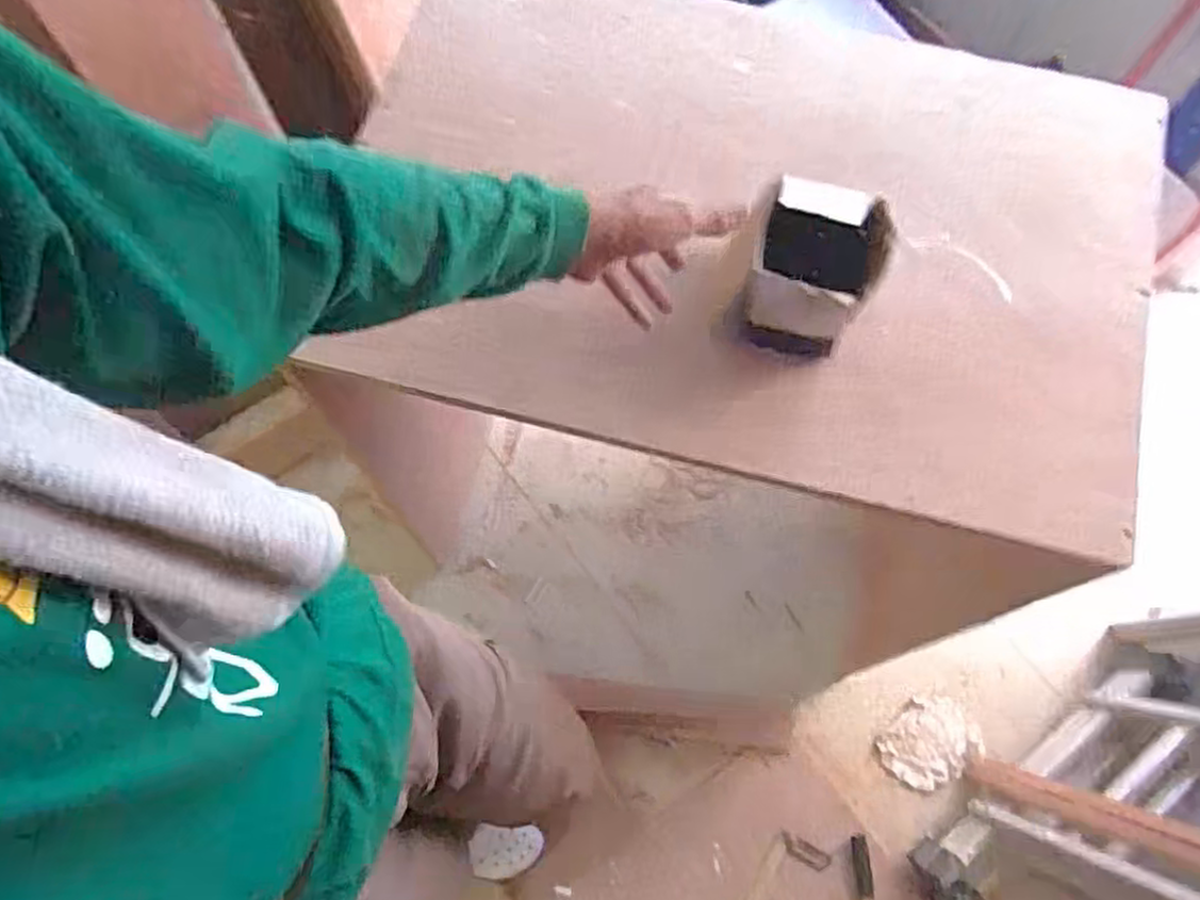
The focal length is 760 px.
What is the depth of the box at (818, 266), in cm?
72.6
